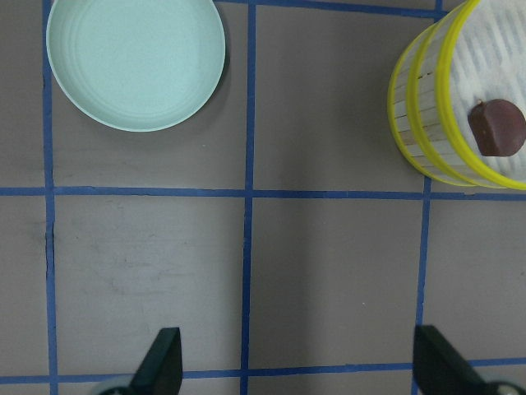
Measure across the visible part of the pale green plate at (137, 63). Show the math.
Real span ≈ 19.3 cm
Opposite edges: (51, 65), (223, 65)
Apparent span = 223 - 51 = 172 px
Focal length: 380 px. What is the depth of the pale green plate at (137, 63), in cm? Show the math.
Distance = focal length · real span / apparent span = 380 · 19.3 / 172 = 42.6 cm
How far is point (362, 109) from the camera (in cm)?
49.4
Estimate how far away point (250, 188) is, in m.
0.486
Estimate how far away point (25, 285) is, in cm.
46.5
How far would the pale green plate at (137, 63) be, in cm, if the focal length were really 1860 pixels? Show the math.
Distance = focal length · real span / apparent span = 1860 · 19.3 / 172 = 208.7 cm
